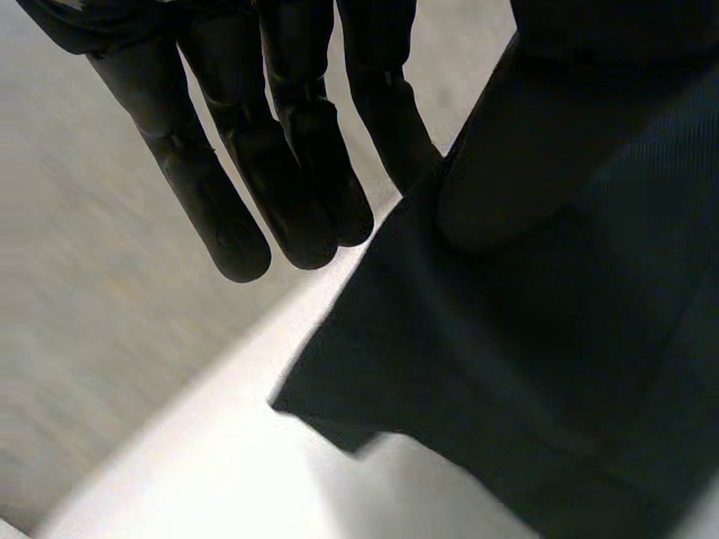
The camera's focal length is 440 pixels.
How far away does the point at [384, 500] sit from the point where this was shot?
210 millimetres from the camera.
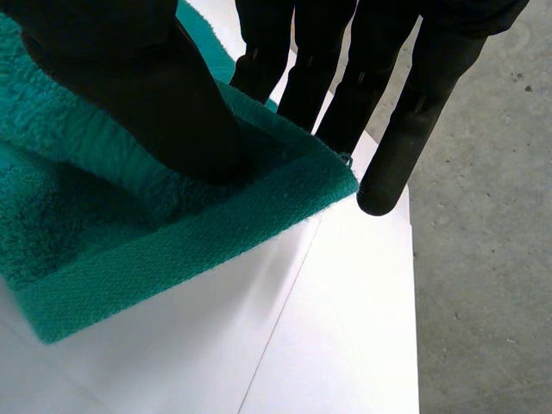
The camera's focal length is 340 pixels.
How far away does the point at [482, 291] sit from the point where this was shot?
651 millimetres from the camera.
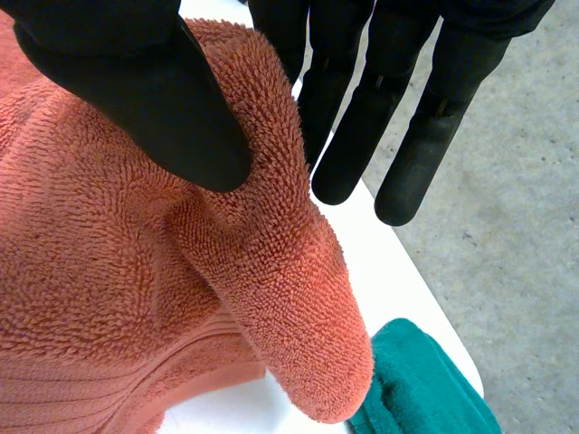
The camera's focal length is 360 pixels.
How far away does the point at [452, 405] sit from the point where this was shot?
360 millimetres from the camera.
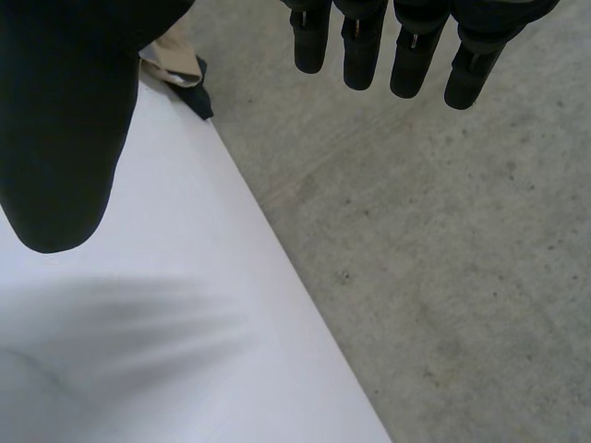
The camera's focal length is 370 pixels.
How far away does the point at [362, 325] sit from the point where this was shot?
624 millimetres from the camera.
